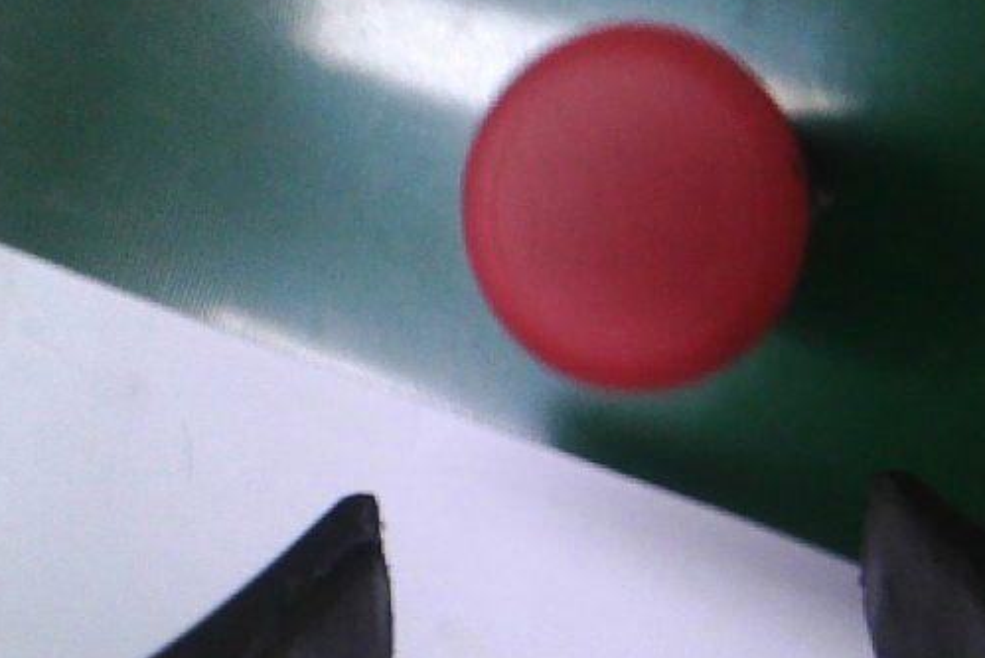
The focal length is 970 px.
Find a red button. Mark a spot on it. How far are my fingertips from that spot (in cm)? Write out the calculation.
Where the fingertips would meet: at (640, 560), depth ≈ 11.7 cm
Red button: at (636, 192), depth ≈ 10.6 cm
Forward = object depth − fingertip depth = 10.6 − 11.7 = -1.1 cm
Right of the fingertips ≈ -0.1 cm
Down from the fingertips ≈ -4.3 cm
Distance = √(forward² + right² + down²) = √((-1.1)² + (-0.1)² + (-4.3)²) = 4.4 cm
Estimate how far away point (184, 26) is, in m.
0.189
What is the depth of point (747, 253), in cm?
10.6
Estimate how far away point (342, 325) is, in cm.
19.1
